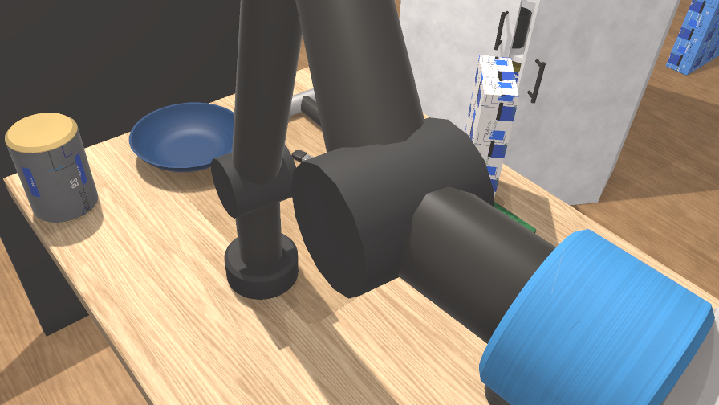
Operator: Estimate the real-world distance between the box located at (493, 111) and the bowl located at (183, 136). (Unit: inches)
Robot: Approximately 17.0 in.
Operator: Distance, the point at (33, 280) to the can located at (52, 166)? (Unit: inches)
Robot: Roughly 27.9 in in a straight line.
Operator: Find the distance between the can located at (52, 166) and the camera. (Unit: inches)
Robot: 26.9 in from the camera.
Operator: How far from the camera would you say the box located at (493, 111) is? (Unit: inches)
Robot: Around 26.8 in.
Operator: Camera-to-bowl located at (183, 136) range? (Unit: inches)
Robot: Looks like 34.3 in.
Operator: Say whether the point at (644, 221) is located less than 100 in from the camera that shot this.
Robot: yes
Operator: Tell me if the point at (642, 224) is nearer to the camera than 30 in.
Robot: no
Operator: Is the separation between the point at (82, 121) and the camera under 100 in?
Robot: yes
